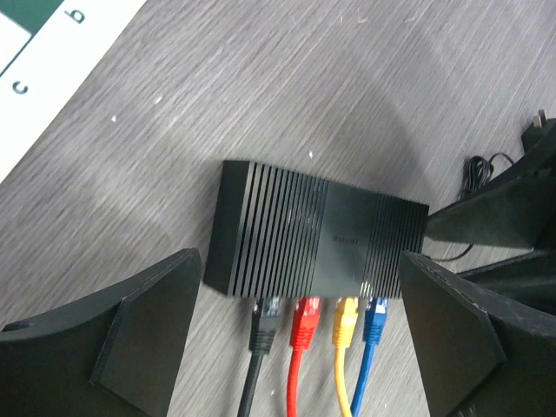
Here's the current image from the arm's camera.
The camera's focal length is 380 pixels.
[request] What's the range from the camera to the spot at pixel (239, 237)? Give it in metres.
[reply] 0.180 m
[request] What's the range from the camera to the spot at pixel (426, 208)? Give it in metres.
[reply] 0.247 m
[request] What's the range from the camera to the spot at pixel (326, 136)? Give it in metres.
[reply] 0.232 m
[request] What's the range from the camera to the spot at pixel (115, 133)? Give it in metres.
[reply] 0.171 m
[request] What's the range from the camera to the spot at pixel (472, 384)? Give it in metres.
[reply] 0.081 m
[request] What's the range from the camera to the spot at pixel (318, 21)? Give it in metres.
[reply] 0.221 m
